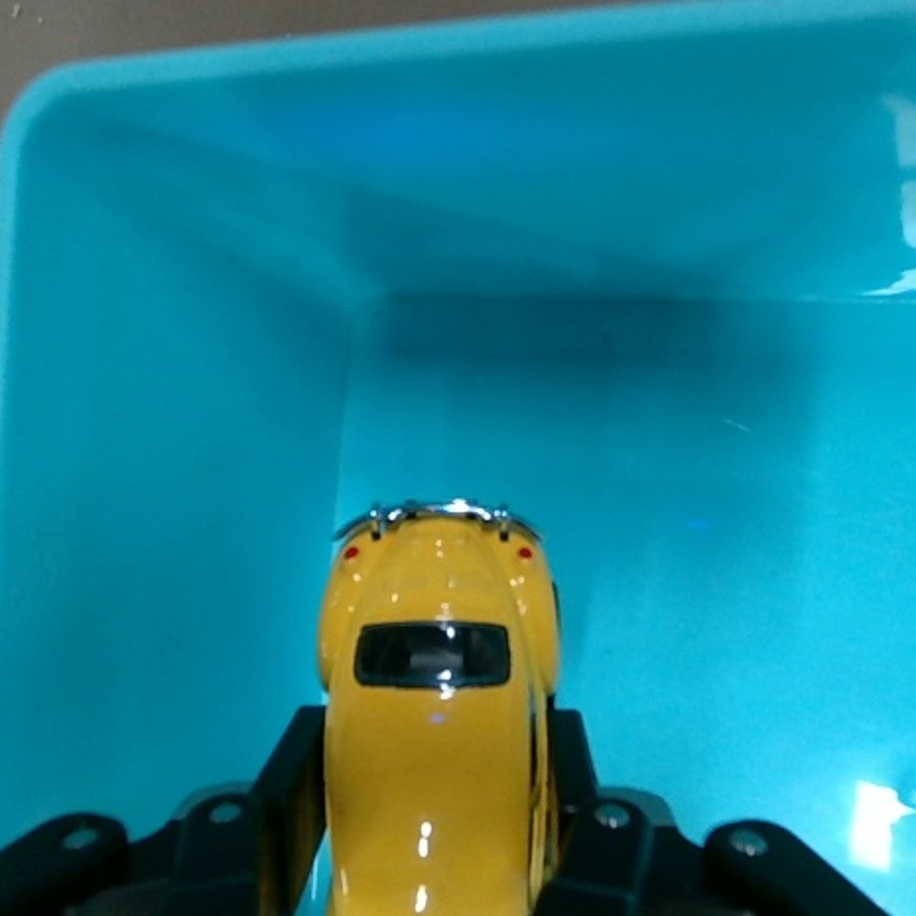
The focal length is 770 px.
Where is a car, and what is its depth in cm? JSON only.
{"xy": [434, 719], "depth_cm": 13.3}
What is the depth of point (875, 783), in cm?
17.9
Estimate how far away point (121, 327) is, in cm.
14.4
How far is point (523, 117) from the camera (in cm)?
12.3
